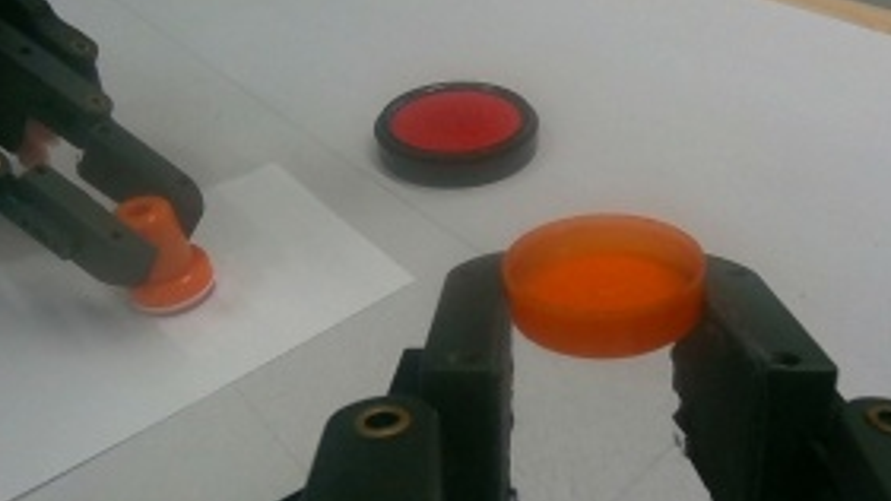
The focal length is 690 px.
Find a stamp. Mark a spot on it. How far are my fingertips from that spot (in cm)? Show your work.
Where the fingertips would meet: pixel (588, 324), depth ≈ 11.2 cm
Stamp: pixel (163, 264), depth ≈ 21.1 cm
Forward = object depth - fingertip depth = 21.1 - 11.2 = 9.9 cm
Right of the fingertips ≈ -12.3 cm
Down from the fingertips ≈ -1.1 cm
Straight-line distance = √(forward² + right² + down²) = √(9.9² + (-12.3)² + (-1.1)²) = 15.8 cm
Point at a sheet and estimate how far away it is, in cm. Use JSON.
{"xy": [55, 353], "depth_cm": 20.8}
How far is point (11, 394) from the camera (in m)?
0.196
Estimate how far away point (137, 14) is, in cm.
41.6
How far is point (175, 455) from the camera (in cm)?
18.1
